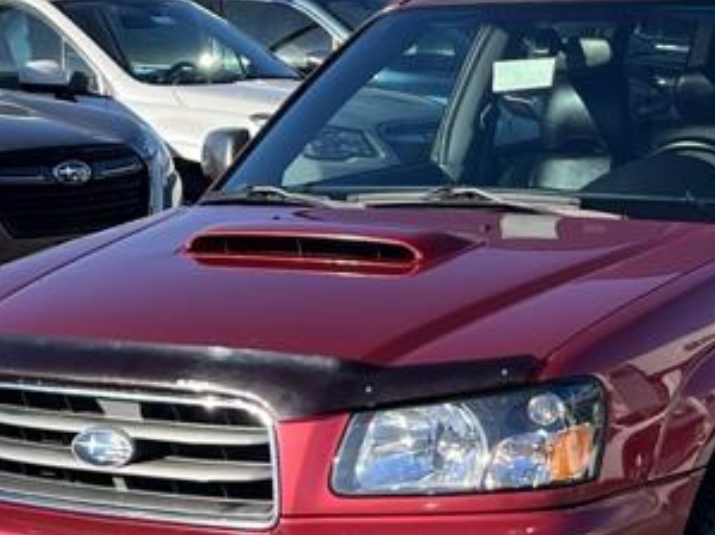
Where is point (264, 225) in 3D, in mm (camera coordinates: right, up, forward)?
(-211, 95, 4191)

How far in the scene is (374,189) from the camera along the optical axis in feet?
15.4

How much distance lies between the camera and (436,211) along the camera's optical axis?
440cm

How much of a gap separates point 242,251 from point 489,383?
935 mm

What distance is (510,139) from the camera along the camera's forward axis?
4808 mm

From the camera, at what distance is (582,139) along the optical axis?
4.66 meters

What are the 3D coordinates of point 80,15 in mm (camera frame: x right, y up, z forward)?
(-1756, 1600, 11787)

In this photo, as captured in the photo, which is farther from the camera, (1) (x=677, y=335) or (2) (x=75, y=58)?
(2) (x=75, y=58)

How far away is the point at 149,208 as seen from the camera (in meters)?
8.81

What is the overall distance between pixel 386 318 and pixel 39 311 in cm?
76

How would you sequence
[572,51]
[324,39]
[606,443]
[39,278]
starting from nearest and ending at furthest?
1. [606,443]
2. [39,278]
3. [572,51]
4. [324,39]

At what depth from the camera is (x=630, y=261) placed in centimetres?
385

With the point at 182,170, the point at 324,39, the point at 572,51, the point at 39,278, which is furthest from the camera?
the point at 324,39

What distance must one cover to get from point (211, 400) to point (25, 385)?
435mm

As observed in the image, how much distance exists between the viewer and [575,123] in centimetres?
470

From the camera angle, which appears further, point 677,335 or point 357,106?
point 357,106

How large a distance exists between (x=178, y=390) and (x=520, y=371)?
0.64m

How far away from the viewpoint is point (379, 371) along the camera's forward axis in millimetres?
3348

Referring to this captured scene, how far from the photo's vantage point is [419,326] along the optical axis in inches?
137

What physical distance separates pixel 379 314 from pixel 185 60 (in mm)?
8671

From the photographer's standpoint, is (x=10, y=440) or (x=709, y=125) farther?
(x=709, y=125)

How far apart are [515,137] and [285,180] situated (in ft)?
2.04

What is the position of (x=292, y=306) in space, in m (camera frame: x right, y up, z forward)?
(-0.13, -0.08, 3.63)
